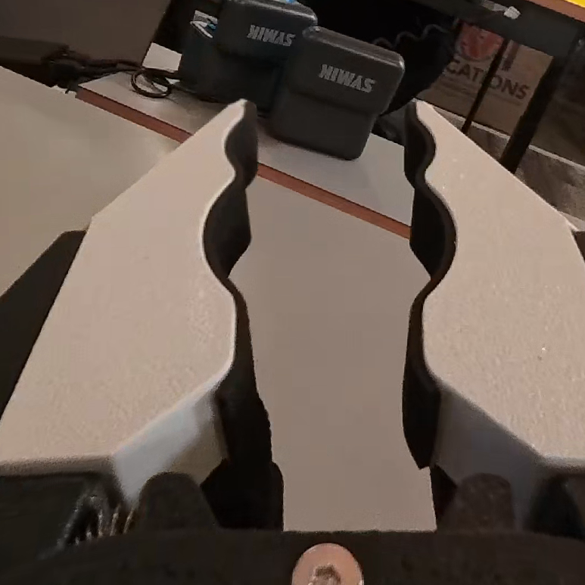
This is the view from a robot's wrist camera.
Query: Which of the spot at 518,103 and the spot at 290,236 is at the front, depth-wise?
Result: The spot at 290,236 sits closer.
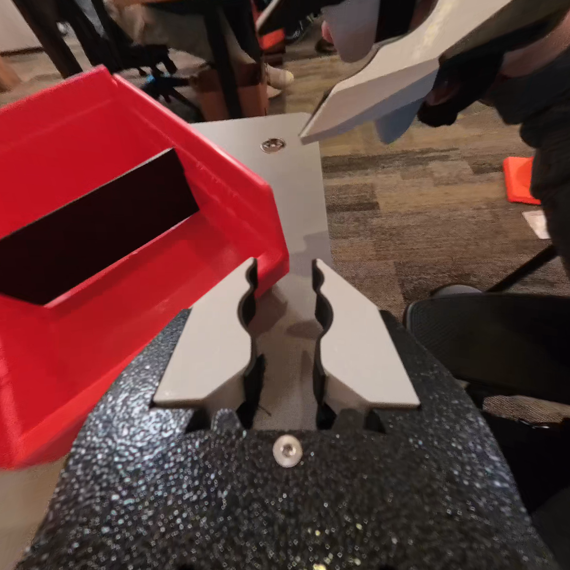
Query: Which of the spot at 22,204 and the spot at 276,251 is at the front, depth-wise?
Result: The spot at 276,251 sits closer.
